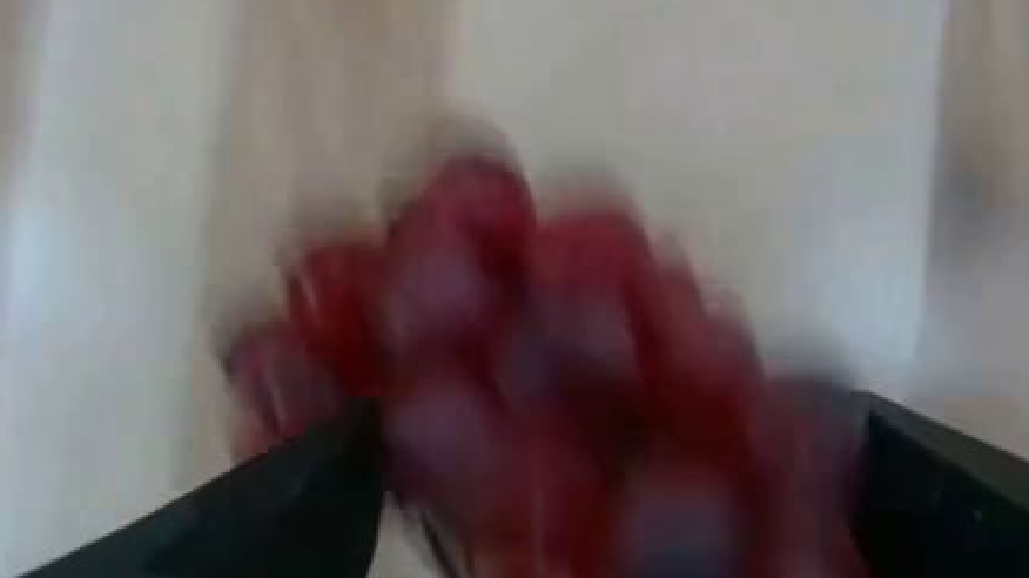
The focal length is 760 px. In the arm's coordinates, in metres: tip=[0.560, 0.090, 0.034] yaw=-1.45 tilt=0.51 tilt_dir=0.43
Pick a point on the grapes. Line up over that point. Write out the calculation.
Grapes: at (555, 456)
Where the gripper would land: (612, 428)
Error right in the image: about -0.007 m
Error up in the image: about -0.003 m
Image right, in the arm's axes = (cos(yaw), sin(yaw)) = (cos(-1.45), sin(-1.45)) = (0.121, -0.993)
Image up, in the arm's axes = (-sin(yaw), cos(yaw)) = (0.993, 0.121)
Move = error right * image right + error up * image up = -0.007 * (0.121, -0.993) + (-0.003) * (0.993, 0.121) = (-0.004, 0.007) m
Target = tip + move = (0.560, 0.090) + (-0.004, 0.007) = (0.556, 0.097) m
Length of the move = sqrt((-0.004)^2 + 0.007^2) = 0.008 m
Lined up to begin with (within 0.02 m)? 0.008 < 0.02, so yes
